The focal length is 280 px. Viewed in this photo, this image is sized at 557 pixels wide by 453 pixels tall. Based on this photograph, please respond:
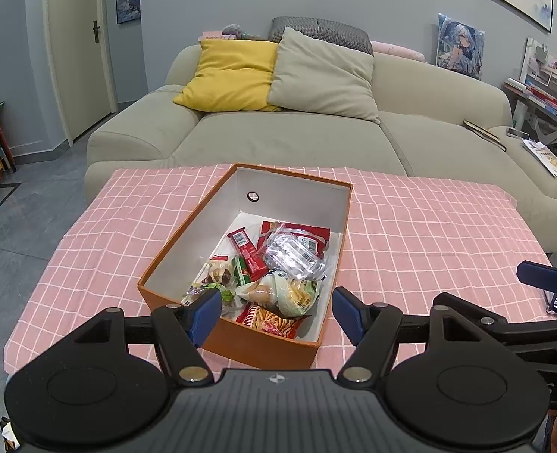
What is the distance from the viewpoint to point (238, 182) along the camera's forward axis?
51.8cm

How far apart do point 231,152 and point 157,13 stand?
3.884 ft

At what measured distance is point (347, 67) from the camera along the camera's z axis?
3.346 ft

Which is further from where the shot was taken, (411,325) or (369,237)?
(369,237)

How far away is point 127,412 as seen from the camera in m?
0.04

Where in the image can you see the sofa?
[312,141]

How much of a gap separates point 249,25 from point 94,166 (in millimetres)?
1073

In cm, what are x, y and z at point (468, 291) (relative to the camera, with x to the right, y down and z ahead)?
(35.6, 12.0, 42.2)

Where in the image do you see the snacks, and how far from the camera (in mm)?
(276,275), 367 mm

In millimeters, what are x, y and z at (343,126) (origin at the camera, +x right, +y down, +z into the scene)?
(232, -356, 932)

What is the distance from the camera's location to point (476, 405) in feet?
0.13

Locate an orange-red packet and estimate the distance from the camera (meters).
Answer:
(271, 319), 0.335 meters

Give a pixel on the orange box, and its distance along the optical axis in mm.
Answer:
(185,240), 379 mm

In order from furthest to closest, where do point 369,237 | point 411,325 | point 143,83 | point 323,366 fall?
point 143,83, point 369,237, point 323,366, point 411,325

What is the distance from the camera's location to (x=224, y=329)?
0.914ft

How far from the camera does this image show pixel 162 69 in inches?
53.41

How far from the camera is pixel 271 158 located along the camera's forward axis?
2.498 ft

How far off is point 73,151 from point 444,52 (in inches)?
105.64

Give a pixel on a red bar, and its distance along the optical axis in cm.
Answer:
(247,248), 46.7 cm

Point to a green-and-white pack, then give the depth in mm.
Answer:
(297, 294), 347 mm

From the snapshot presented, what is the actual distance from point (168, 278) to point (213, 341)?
10.6 cm

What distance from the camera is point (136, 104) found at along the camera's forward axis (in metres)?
0.93

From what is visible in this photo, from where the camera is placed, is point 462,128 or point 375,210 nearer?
point 375,210
